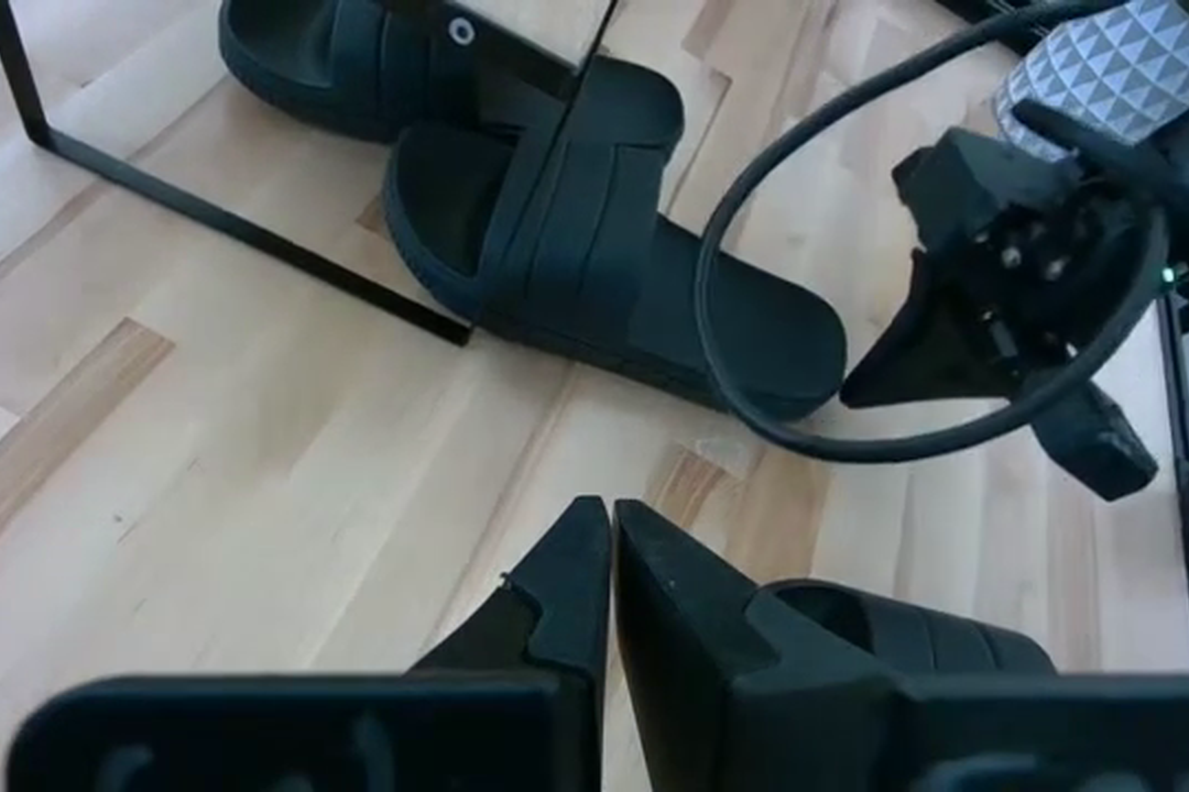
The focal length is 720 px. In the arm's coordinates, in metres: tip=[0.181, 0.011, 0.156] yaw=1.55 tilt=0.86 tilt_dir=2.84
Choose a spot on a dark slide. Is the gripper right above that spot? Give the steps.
Dark slide: pixel (536, 240)
Going straight down, the gripper lands at: (427, 662)
Error right in the image ≈ 0.028 m
Error up in the image ≈ 0.168 m
Image right, in the arm's axes = (cos(yaw), sin(yaw)) = (cos(1.55), sin(1.55)) = (0.021, 1.000)
Image up, in the arm's axes = (-sin(yaw), cos(yaw)) = (-1.000, 0.021)
Move = error right × image right + error up × image up = 0.028 × (0.021, 1.000) + 0.168 × (-1.000, 0.021) = (-0.167, 0.032) m
Goal = tip + move = (0.181, 0.011) + (-0.167, 0.032) = (0.014, 0.043) m
Length of the move = √((-0.167)² + 0.032²) = 0.170 m
Lined up (within 0.02 m)? 0.170 ≥ 0.02, so no
